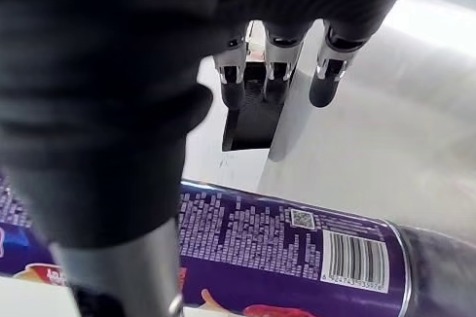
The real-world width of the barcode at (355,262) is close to 3.6 centimetres.
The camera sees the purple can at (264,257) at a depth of 14.4 centimetres.
